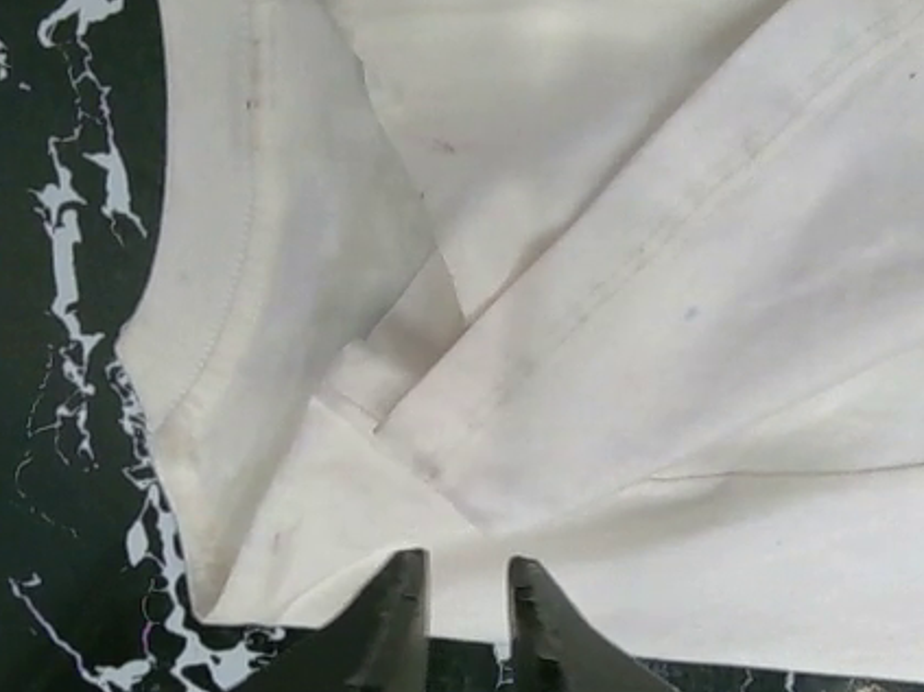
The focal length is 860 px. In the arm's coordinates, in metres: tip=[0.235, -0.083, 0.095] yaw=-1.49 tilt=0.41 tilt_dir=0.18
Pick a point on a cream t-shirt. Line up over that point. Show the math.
Cream t-shirt: pixel (719, 278)
Going straight down, the gripper lands at: (481, 434)
Gap right in the image ≈ 0.051 m
Gap up in the image ≈ 0.040 m
Image right, in the arm's axes = (cos(yaw), sin(yaw)) = (cos(-1.49), sin(-1.49)) = (0.081, -0.997)
Image up, in the arm's axes = (-sin(yaw), cos(yaw)) = (0.997, 0.081)
Move = gap right * image right + gap up * image up = 0.051 * (0.081, -0.997) + 0.040 * (0.997, 0.081) = (0.044, -0.048) m
New position = tip + move = (0.235, -0.083) + (0.044, -0.048) = (0.279, -0.131) m
Length of the move = sqrt(0.044^2 + (-0.048)^2) = 0.065 m
Lined up to begin with (within 0.02 m)? 0.065 >= 0.02, so no
